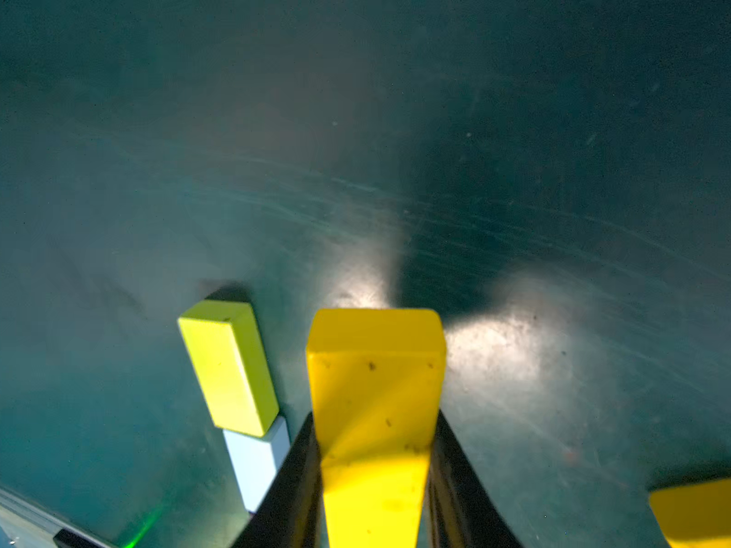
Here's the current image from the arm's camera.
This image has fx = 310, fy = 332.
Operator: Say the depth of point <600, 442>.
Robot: 4.2 inches
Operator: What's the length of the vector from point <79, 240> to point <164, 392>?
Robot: 3.5 inches
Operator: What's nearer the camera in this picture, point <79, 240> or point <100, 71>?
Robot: Point <100, 71>
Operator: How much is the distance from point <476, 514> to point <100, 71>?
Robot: 6.9 inches
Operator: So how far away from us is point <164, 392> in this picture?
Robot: 7.2 inches
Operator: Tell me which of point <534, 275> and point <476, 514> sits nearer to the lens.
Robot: Point <476, 514>
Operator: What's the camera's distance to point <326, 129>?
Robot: 3.7 inches
